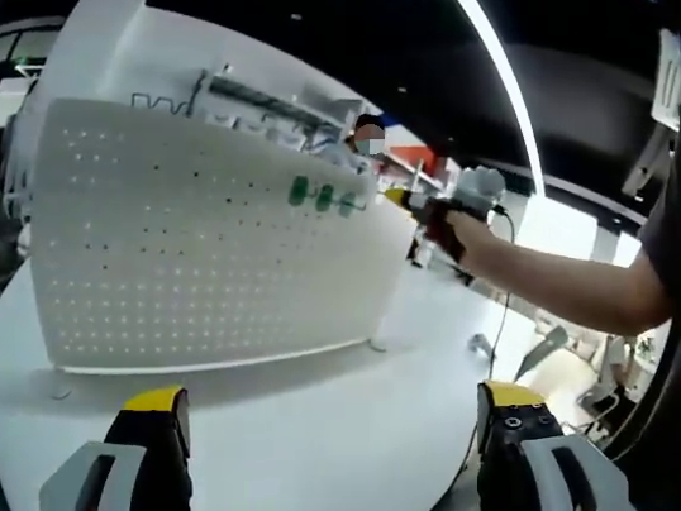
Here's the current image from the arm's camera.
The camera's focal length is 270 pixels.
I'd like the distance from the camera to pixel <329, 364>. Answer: roughly 0.53 m
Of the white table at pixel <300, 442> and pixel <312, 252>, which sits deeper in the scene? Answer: pixel <312, 252>
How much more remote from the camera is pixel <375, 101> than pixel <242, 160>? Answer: roughly 3.03 m
